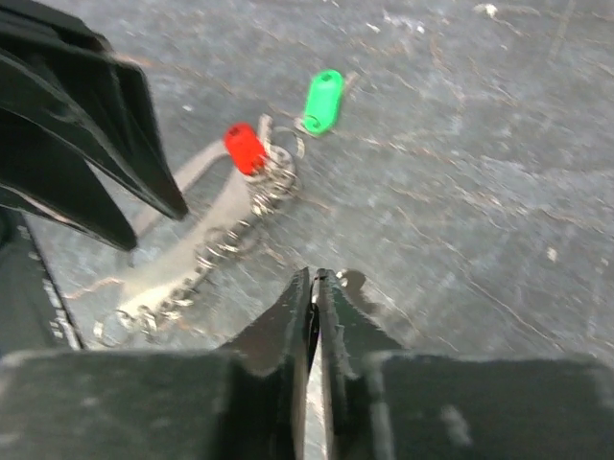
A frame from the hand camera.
gripper too close to the red-tagged key. which way should it move sideways, left or right?
(1) right
(2) left
-> (1)
Is the green tag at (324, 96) more than 1 cm from where the gripper's forward line would pass?
(1) Yes
(2) No
-> (1)
would the gripper's fingertips end up short of the red-tagged key after going 5.8 cm forward?
(1) No
(2) Yes
-> (2)
